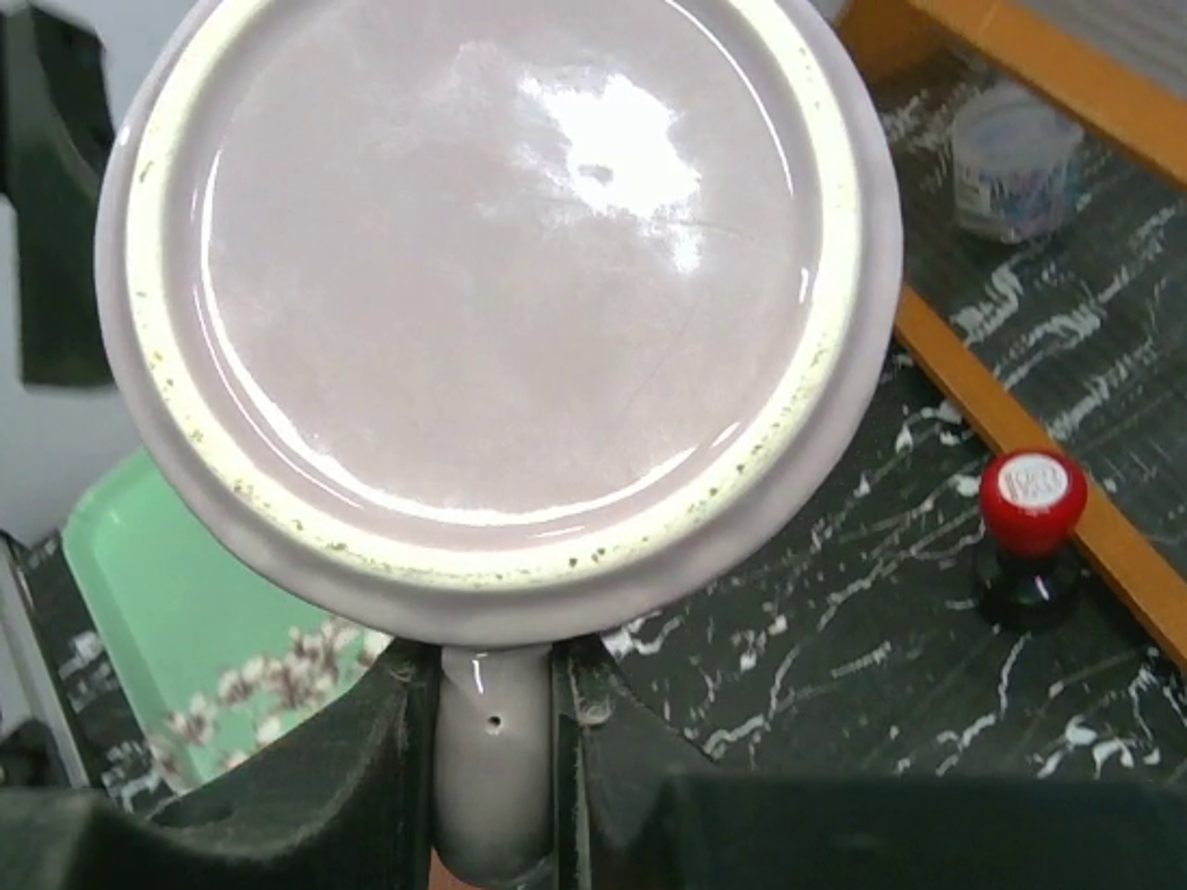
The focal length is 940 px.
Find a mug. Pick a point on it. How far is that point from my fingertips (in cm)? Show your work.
Where the fingertips would meet: pixel (497, 641), depth ≈ 14.9 cm
Mug: pixel (497, 243), depth ≈ 11.2 cm
Forward = object depth − fingertip depth = 11.2 − 14.9 = -3.7 cm
Right of the fingertips ≈ 0.2 cm
Down from the fingertips ≈ -5.2 cm
Total distance = √(forward² + right² + down²) = √((-3.7)² + 0.2² + (-5.2)²) = 6.4 cm
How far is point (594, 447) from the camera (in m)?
0.11
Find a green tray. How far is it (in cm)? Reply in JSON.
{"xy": [237, 659], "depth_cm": 52.3}
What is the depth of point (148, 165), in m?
0.12
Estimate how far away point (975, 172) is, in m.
0.46
